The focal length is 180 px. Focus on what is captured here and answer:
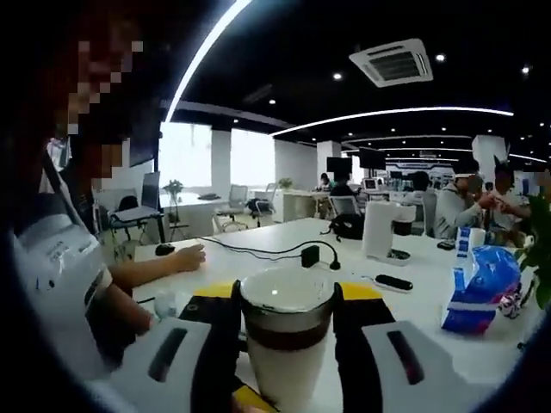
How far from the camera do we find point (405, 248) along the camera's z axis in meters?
0.60

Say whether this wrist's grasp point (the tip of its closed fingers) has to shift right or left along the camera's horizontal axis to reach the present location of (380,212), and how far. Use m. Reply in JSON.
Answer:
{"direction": "right", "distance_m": 0.310}

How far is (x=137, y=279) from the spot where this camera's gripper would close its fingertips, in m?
0.44

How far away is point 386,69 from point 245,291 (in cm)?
298.9

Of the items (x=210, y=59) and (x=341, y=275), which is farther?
(x=210, y=59)

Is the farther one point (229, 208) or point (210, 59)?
point (229, 208)

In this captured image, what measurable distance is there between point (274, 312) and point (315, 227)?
95.9cm

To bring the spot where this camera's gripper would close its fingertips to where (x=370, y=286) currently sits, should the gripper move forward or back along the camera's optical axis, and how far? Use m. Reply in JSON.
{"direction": "forward", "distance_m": 0.259}

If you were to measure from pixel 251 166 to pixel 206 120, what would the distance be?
6.917 feet

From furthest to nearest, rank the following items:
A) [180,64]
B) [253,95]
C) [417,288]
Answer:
[253,95] > [180,64] > [417,288]

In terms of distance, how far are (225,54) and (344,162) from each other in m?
3.47

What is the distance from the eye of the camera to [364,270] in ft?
1.55

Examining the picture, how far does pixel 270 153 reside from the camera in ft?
20.48

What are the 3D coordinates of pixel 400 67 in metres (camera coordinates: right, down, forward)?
(1.618, -1.892, 1.608)

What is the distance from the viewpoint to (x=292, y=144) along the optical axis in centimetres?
631.6

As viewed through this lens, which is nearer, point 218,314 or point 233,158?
point 218,314

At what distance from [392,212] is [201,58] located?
2748 mm

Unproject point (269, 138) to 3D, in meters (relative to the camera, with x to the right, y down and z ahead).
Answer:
(-0.539, -2.302, 6.186)

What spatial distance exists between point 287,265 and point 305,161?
20.522ft

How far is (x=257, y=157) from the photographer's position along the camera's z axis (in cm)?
586.7

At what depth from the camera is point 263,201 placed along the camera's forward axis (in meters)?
3.27

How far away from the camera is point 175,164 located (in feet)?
13.09

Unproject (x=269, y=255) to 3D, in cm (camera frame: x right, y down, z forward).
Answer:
(-5.2, 18.1, 60.7)

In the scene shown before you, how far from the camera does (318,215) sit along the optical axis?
4.20 m

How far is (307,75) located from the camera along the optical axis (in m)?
2.77

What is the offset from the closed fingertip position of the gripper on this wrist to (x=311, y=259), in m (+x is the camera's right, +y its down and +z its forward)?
(0.067, 0.115, 0.396)

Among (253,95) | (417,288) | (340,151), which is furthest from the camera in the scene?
(340,151)
